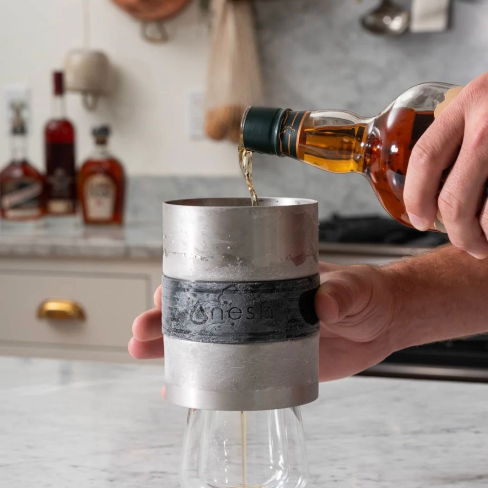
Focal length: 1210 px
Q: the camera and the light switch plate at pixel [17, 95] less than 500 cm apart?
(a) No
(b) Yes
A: b
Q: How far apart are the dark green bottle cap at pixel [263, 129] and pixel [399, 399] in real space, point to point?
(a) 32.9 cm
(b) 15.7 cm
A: a
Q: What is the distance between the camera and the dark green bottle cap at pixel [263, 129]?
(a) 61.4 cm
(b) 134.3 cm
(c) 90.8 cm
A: c
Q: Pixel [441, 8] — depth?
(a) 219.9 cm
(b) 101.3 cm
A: a
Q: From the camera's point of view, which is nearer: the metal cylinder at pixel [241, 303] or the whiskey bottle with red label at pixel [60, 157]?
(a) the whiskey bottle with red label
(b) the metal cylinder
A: b
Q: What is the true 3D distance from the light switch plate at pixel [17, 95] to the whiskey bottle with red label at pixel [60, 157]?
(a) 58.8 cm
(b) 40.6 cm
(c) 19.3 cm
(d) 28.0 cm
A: d
